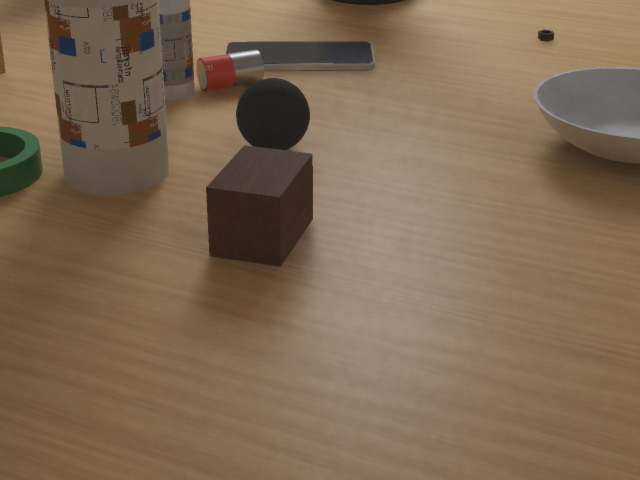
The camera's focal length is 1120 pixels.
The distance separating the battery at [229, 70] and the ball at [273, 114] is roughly one hundred eighty-four millimetres.
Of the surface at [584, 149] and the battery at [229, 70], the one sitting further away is the battery at [229, 70].
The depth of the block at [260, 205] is seven hundred eighty-nine millimetres.
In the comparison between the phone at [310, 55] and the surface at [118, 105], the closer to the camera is the surface at [118, 105].
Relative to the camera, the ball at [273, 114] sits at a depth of nine hundred forty-nine millimetres.
